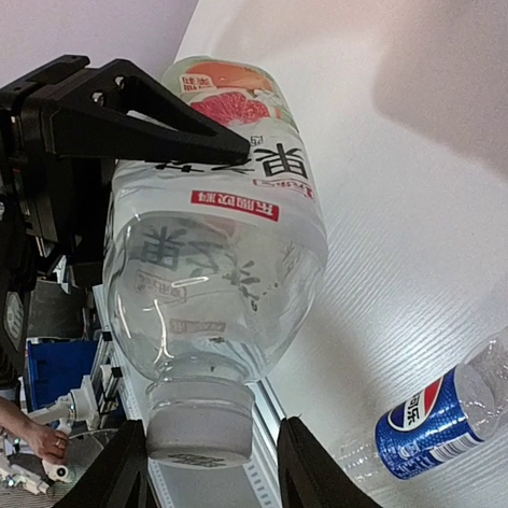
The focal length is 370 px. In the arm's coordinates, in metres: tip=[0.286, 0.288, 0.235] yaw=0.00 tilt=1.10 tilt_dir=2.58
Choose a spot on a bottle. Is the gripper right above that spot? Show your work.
Bottle: pixel (501, 381)
Going straight down, the gripper lands at: (211, 437)
Gap right in the image ≈ 0.025 m
Gap up in the image ≈ -0.033 m, after correcting for the viewing angle (in raw pixels, the point is above the landing spot)
Image right, in the arm's axes = (cos(yaw), sin(yaw)) = (cos(0.00), sin(0.00)) = (1.000, 0.000)
Image up, in the arm's axes = (-sin(yaw), cos(yaw)) = (0.000, 1.000)
Move = gap right × image right + gap up × image up = 0.025 × (1.000, 0.000) + (-0.033) × (0.000, 1.000) = (0.025, -0.033) m
New position = tip + move = (0.286, 0.288) + (0.025, -0.033) = (0.311, 0.255) m
Distance to move = √(0.025² + (-0.033)²) = 0.041 m
Lined up (within 0.02 m)? 0.041 ≥ 0.02, so no
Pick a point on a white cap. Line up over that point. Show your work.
White cap: pixel (201, 421)
Going straight down, the gripper lands at: (211, 437)
Gap right in the image ≈ 0.004 m
Gap up in the image ≈ 0.008 m
Image right, in the arm's axes = (cos(yaw), sin(yaw)) = (cos(0.00), sin(0.00)) = (1.000, 0.000)
Image up, in the arm's axes = (-sin(yaw), cos(yaw)) = (0.000, 1.000)
Move = gap right × image right + gap up × image up = 0.004 × (1.000, 0.000) + 0.008 × (0.000, 1.000) = (0.004, 0.008) m
New position = tip + move = (0.286, 0.288) + (0.004, 0.008) = (0.290, 0.296) m
Distance to move = √(0.004² + 0.008²) = 0.009 m
Lined up before the move (within 0.02 m)? 0.009 < 0.02, so yes
